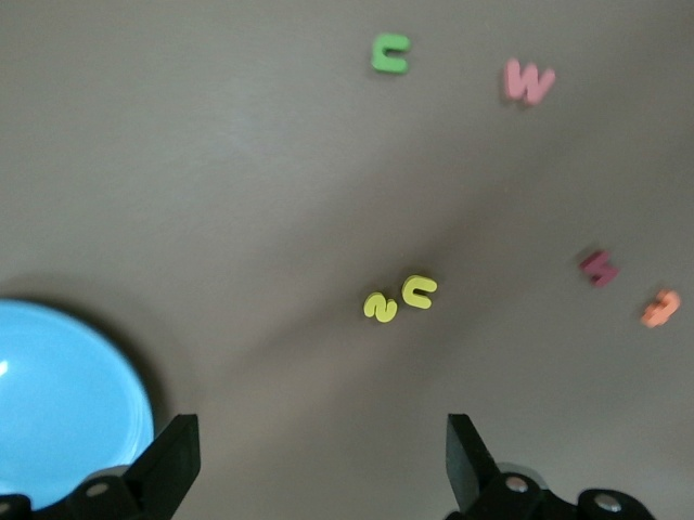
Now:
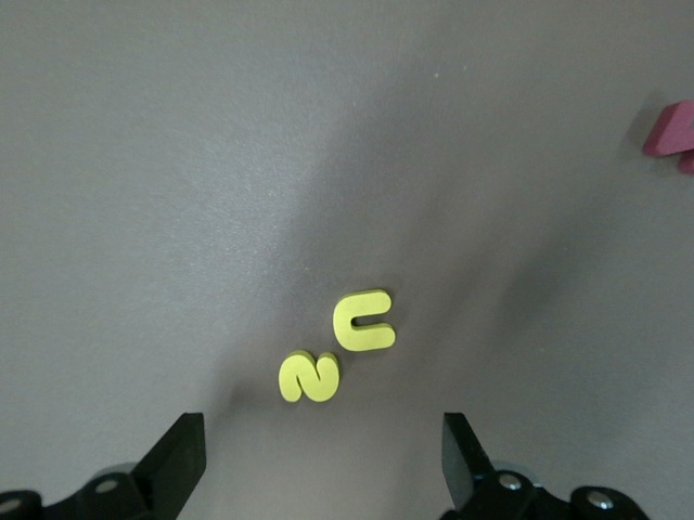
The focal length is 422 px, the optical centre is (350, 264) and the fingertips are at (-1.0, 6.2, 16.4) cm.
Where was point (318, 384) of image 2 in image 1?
[384, 313]
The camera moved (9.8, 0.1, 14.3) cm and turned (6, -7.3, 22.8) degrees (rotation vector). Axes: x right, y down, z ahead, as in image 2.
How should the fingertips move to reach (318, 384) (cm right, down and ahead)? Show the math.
In image 1: (384, 313)
Lens distortion: small
Without the rotation = (384, 313) rotated by (-6, 7.3, -22.8) degrees = (465, 330)
Shift in x = 465 − 318 = 147 px
Pixels from centre = 465 − 350 = 115 px
Depth = (focal length × move right − pixels from centre × move ahead) ÷ shift = (422 × 9.8 − 115 × 14.3) ÷ 147 = (4135.6 − 1644.5) ÷ 147 = 2491.1 ÷ 147 = 16.9 cm
Right of the camera = (x − centre x) × depth ÷ focal length = (318 − 350) × 16.9 ÷ 422 = -1.3 cm
Down from the camera = (y − centre y) × depth ÷ focal length = (384 − 264) × 16.9 ÷ 422 = 4.8 cm
Offset = (right, down, depth) − fingertips = (-1.3, 4.8, 16.9) − (-1.0, 6.2, 16.4) = (-0.3, -1.4, 0.5) cm
Between the fingers? maybe
